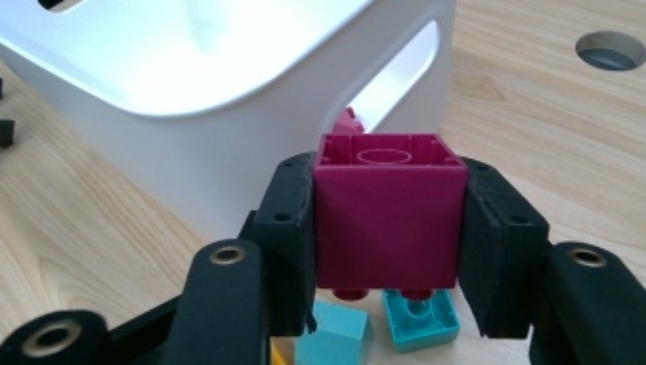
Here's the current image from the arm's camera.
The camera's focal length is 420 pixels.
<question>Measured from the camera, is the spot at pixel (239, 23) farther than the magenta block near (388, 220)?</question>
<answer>Yes</answer>
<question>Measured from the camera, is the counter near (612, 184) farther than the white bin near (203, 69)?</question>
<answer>No</answer>
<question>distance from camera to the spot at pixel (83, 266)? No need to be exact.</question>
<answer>28 centimeters, roughly.</answer>
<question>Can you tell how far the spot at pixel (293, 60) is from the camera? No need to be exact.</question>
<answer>Approximately 12 centimeters.</answer>
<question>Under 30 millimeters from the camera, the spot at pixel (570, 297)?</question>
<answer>No</answer>
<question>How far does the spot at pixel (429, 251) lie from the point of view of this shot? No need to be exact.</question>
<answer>It's 9 centimeters away.</answer>
